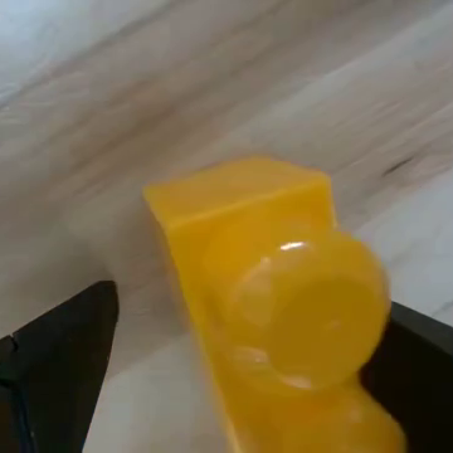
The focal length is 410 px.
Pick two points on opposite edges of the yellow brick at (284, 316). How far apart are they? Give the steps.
Physical span ~ 3.5 cm
Edge pixels: (200, 346), (387, 281)
Apparent span = sqrt((387 - 200)**2 + (346 - 281)**2) = 198 px
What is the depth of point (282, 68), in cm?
9.7
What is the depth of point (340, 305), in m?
0.063
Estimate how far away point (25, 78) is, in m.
0.087
